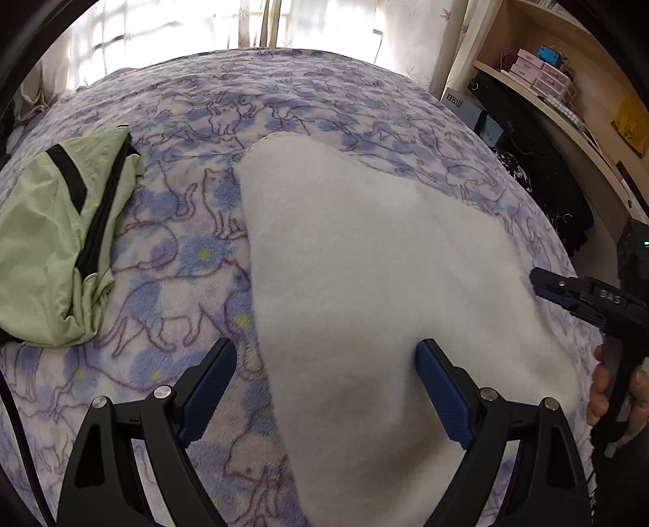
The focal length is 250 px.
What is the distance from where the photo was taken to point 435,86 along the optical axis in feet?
2.61

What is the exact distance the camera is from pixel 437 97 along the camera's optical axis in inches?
33.63

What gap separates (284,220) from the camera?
147mm

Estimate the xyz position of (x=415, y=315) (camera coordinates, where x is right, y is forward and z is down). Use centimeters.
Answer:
(5.5, 14.0, 2.4)

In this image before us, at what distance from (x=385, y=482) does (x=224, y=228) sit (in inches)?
9.62

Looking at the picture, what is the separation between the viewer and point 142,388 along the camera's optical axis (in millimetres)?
145

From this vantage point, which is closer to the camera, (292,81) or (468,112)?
(292,81)

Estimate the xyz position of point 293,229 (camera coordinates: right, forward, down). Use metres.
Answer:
(-0.018, 0.144, -0.027)

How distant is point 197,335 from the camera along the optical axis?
17.9cm

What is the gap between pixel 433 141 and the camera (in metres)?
0.42

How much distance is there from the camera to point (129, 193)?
21.2 cm

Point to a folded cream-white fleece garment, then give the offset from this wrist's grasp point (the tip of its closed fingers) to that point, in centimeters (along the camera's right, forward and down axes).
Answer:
[385, 263], offset (4.0, 2.5, -4.2)

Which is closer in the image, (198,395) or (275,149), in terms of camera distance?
(198,395)

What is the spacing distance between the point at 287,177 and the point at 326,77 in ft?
1.84

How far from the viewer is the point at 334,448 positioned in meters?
0.10

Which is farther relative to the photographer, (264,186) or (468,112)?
(468,112)

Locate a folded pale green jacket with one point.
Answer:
(61,243)

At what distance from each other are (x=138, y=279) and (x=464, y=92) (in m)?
1.43

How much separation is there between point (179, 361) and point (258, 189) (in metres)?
0.15
